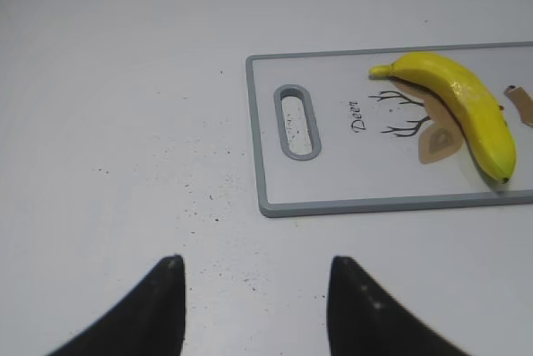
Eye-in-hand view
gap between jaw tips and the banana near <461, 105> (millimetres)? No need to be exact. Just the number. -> 376
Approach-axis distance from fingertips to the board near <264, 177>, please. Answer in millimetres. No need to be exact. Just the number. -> 279
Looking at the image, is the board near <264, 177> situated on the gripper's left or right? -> right
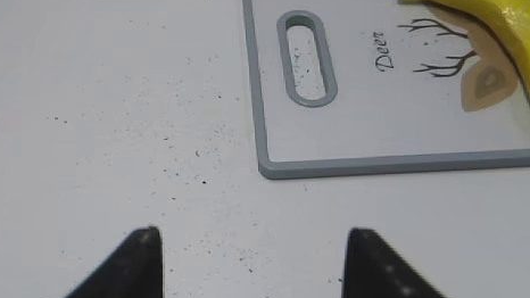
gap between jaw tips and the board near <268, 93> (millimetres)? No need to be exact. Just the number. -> 312
